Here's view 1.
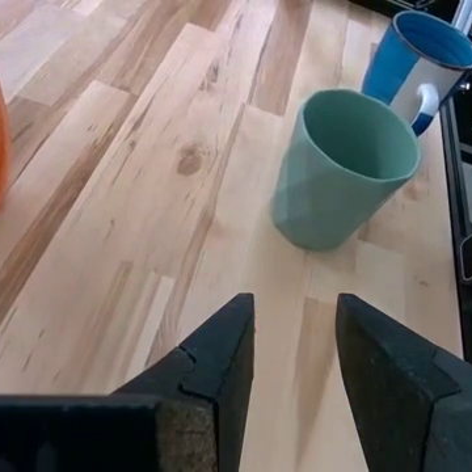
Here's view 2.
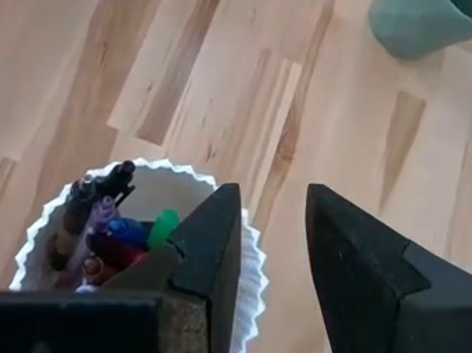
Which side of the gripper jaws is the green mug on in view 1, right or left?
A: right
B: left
A
